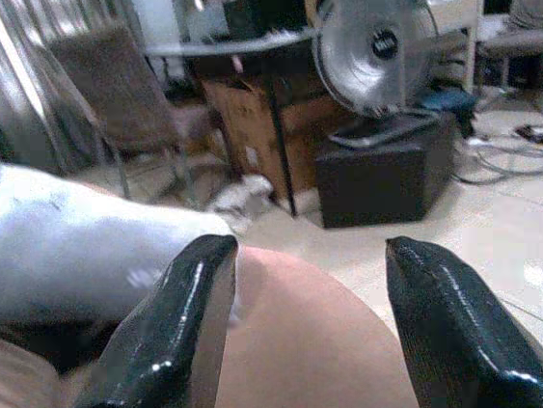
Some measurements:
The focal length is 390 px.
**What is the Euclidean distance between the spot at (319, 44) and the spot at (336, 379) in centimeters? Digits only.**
112.2

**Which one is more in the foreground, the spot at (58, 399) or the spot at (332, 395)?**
spot at (332, 395)

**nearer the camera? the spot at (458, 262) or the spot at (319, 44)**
spot at (458, 262)

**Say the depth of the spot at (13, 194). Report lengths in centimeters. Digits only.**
61.9

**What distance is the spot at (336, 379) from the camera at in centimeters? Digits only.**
51.3

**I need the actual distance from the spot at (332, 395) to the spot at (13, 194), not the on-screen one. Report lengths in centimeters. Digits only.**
55.5

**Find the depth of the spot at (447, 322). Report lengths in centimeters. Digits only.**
6.5

